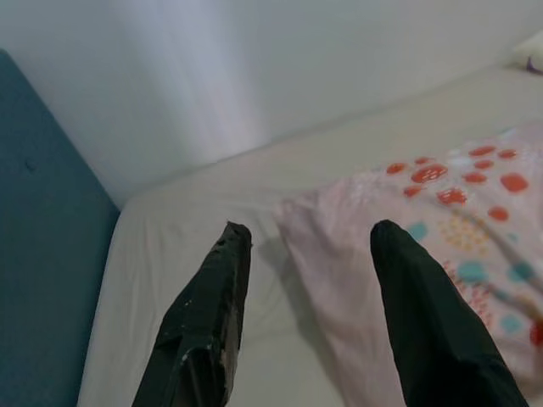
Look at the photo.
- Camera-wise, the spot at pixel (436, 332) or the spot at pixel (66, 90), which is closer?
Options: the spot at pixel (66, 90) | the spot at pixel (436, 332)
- the spot at pixel (436, 332)
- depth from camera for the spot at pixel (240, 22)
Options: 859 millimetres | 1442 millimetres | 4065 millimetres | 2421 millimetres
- 859 millimetres
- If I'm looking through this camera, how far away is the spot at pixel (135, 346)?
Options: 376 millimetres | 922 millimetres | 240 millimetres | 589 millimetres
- 589 millimetres
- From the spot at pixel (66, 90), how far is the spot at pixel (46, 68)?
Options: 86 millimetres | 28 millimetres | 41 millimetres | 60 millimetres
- 60 millimetres
